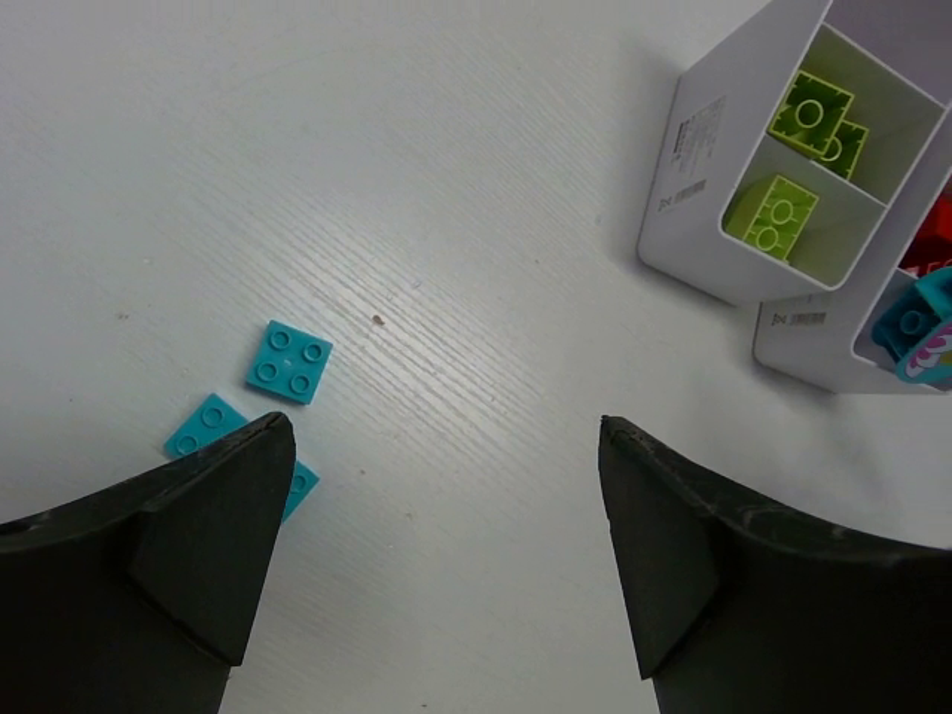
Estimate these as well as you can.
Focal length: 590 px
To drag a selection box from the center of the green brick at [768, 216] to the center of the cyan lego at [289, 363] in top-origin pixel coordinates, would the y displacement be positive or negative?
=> positive
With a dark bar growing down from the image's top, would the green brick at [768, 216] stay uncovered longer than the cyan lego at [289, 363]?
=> no
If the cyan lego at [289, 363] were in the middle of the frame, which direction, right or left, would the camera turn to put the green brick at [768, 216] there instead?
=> right
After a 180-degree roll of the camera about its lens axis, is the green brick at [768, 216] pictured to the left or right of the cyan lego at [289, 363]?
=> left
